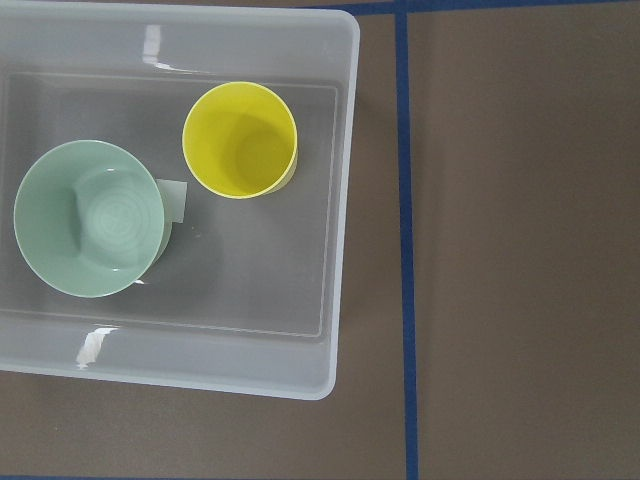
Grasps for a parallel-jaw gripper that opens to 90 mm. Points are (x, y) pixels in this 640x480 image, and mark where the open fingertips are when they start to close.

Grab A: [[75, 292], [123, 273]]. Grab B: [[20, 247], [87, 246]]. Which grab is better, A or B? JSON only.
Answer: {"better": "B", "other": "slips"}

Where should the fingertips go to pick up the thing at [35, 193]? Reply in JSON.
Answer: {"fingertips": [[81, 135], [89, 180]]}

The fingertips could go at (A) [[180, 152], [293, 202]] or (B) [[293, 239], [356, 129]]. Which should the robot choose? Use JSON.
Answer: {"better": "A", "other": "misses"}

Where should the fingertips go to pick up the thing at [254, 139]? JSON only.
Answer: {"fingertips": [[222, 201], [294, 111]]}

